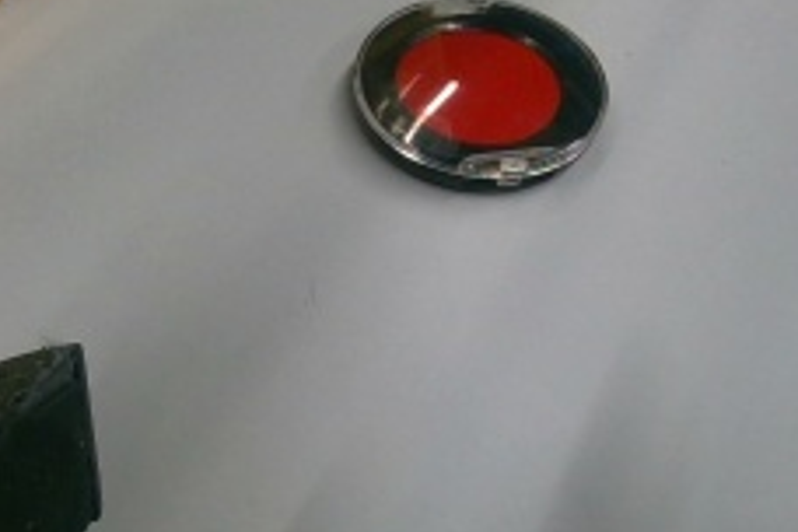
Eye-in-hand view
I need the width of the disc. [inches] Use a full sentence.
Side to side, the width of the disc is about 2.5 inches.

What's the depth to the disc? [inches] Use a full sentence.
The camera sees the disc at a depth of 7.4 inches.

